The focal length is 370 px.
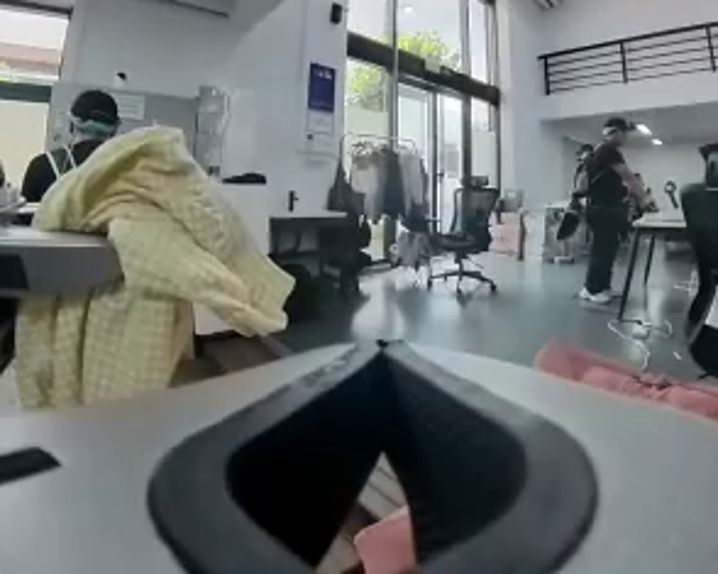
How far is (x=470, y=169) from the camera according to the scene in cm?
541.6

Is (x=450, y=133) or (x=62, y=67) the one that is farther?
(x=450, y=133)

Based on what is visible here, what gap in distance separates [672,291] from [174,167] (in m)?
4.209

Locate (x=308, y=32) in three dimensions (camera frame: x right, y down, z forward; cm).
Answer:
(-52.4, -237.0, 292.4)

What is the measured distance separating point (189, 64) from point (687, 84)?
22.855 feet

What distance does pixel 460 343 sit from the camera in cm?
256.6

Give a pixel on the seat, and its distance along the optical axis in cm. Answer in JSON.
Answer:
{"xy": [672, 389], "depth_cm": 76.2}

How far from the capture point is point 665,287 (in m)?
3.179

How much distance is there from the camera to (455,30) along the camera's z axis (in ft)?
15.244

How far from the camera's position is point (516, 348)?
2.407 m

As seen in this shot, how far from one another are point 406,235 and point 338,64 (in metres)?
2.020

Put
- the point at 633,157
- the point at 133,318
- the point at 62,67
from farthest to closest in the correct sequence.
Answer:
the point at 633,157
the point at 62,67
the point at 133,318

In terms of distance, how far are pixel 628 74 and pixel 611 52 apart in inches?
20.38

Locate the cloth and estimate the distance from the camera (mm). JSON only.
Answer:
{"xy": [130, 260], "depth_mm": 179}

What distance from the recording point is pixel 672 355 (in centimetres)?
189.1

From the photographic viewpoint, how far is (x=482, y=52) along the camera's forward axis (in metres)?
5.123

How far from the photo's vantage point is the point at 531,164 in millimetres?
5903

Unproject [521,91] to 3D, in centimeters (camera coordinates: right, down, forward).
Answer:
(288.4, -327.3, 542.3)

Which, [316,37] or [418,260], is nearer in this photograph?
[316,37]
